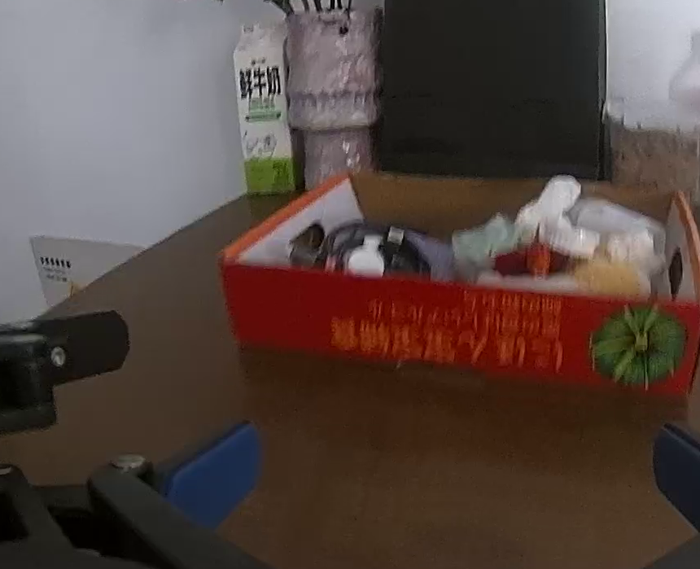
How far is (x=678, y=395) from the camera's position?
0.34m

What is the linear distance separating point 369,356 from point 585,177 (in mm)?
359

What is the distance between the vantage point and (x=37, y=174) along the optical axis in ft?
4.05

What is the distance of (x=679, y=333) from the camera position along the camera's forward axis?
1.028 ft

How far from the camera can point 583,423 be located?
12.95 inches

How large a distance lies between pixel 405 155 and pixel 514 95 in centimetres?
15.3

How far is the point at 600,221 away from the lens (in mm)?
455

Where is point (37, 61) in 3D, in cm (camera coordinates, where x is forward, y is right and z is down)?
(110.5, -68.5, -46.0)

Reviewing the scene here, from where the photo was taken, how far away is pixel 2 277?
1.48m

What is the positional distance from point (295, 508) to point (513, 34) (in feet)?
1.74

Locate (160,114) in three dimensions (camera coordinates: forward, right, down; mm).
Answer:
(1004, -341, -293)

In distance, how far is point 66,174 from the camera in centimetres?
118.5

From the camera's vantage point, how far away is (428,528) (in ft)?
0.90

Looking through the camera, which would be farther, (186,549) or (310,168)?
(310,168)

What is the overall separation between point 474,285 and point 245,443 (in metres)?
0.25

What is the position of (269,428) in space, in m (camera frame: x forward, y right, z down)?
(0.364, -0.051, 0.088)

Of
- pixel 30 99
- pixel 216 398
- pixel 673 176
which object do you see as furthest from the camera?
pixel 30 99

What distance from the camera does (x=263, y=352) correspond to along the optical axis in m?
0.45

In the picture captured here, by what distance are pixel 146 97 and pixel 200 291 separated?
0.60 metres

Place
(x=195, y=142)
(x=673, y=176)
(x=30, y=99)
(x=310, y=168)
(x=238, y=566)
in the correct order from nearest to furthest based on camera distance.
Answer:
(x=238, y=566) < (x=673, y=176) < (x=310, y=168) < (x=195, y=142) < (x=30, y=99)

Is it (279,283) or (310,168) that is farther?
(310,168)

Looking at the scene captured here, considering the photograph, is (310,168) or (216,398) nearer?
(216,398)

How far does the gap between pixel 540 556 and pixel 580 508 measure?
3.8 cm
